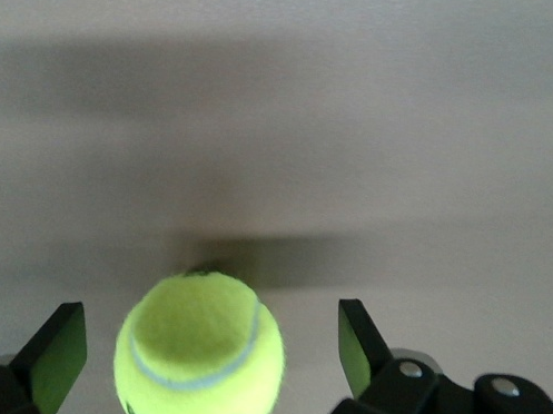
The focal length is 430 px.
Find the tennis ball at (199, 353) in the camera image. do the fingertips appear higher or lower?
In the camera image, the fingertips appear higher than the tennis ball at (199, 353).
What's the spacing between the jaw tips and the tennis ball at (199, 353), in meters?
I estimate 0.016 m.
